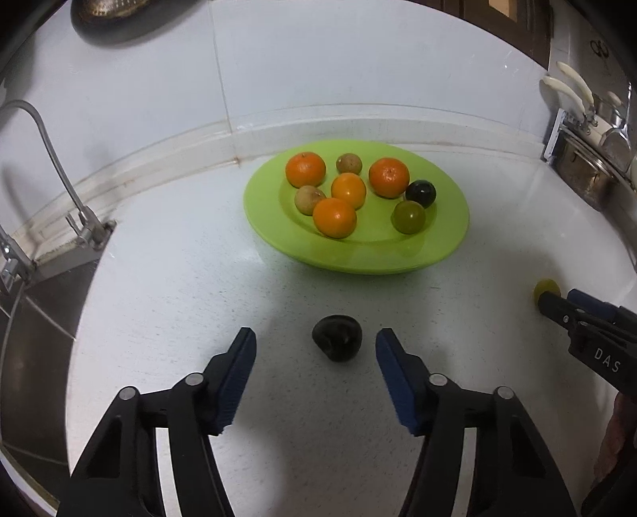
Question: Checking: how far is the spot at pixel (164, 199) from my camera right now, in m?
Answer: 0.266 meters.

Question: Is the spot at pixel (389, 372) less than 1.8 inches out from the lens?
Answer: No.

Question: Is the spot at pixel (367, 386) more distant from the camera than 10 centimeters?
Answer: Yes.

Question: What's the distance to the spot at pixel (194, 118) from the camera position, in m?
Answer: 0.253 meters.

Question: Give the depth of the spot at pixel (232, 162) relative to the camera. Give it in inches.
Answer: 12.0 inches.

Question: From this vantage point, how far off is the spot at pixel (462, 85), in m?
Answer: 0.264 meters.

